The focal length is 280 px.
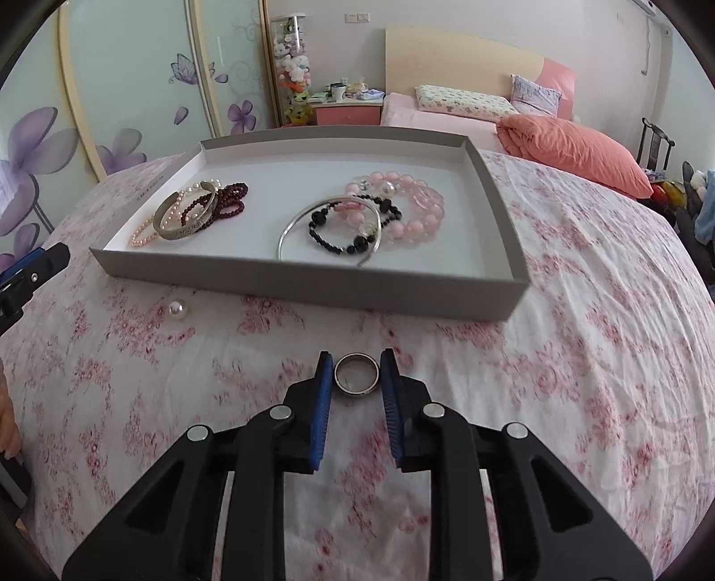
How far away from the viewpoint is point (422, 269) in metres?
0.164

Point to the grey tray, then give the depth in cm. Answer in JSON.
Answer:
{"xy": [313, 285], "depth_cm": 13.6}

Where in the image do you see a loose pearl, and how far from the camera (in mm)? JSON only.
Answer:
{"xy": [178, 308], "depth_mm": 143}

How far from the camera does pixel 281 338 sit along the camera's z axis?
13.9cm

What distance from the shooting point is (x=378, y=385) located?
122mm

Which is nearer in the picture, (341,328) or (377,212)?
(341,328)

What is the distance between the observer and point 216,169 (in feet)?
0.917

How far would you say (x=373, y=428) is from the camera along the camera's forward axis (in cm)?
10.9

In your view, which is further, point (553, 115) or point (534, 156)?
point (553, 115)

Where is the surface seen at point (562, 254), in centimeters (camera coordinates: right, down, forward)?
(16.4, -2.9, 17.4)

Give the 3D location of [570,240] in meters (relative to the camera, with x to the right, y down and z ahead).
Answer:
(0.186, -0.043, 0.184)

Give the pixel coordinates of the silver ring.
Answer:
(356, 374)

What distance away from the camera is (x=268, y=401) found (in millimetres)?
118

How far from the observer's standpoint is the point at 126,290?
6.55 inches

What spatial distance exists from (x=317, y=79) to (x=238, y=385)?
223.5cm

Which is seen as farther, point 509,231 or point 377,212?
point 377,212

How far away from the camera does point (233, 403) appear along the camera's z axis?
0.381ft

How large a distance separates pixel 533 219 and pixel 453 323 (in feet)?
0.472

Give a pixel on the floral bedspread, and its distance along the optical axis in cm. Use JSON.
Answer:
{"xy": [581, 358], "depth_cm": 11.9}

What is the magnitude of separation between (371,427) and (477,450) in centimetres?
5.6

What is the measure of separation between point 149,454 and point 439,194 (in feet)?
0.859
